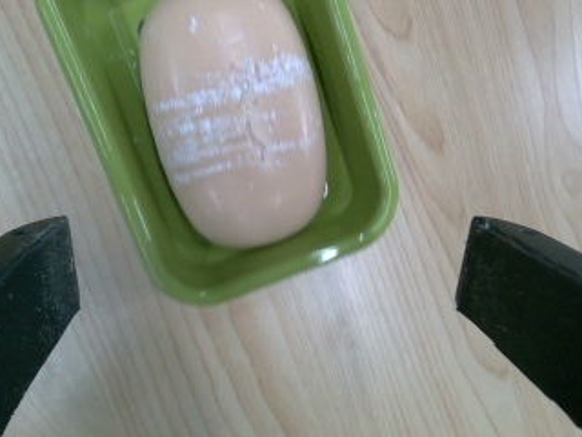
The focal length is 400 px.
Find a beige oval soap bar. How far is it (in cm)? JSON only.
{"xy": [228, 82], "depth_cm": 12.2}
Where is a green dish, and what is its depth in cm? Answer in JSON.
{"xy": [204, 274], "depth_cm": 14.5}
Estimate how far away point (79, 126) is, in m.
0.157
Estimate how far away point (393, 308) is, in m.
0.177
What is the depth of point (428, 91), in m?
0.167
